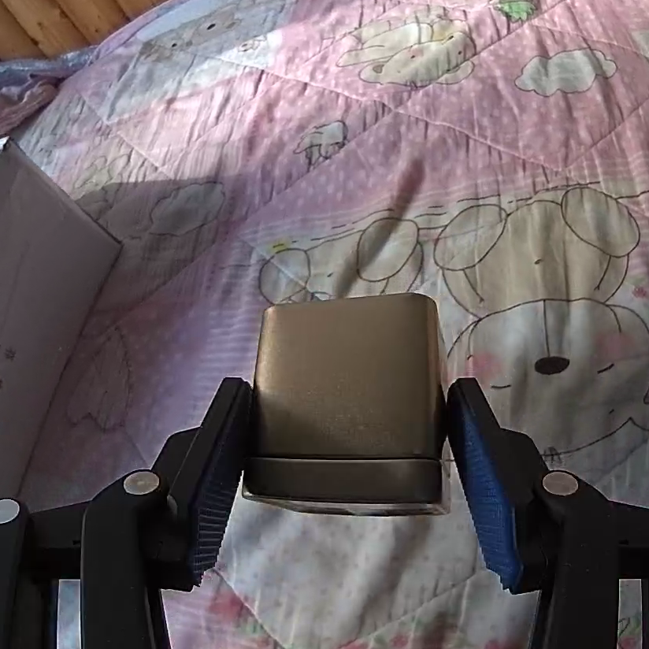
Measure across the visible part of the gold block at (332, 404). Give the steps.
True size ≈ 4.5 cm
Edges: (254, 404), (443, 404)
Apparent size = 443 - 254 = 189 px
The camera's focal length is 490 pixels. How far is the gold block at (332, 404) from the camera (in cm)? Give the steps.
Depth = focal length · true size / apparent size = 490 · 4.5 / 189 = 11.7 cm
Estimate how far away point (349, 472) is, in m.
0.099
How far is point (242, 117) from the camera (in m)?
0.357
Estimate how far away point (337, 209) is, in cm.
27.1
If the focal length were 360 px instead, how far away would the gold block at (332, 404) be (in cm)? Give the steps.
Depth = focal length · true size / apparent size = 360 · 4.5 / 189 = 8.6 cm
